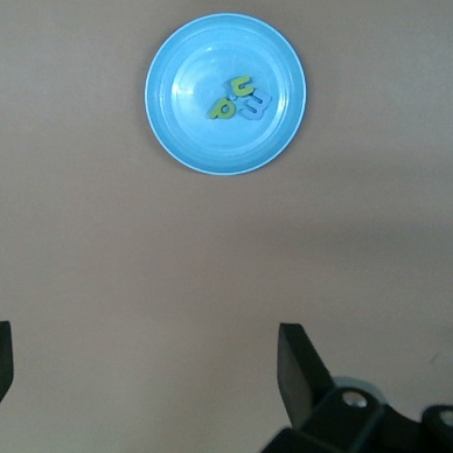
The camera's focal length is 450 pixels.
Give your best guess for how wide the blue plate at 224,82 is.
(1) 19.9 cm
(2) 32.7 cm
(1)
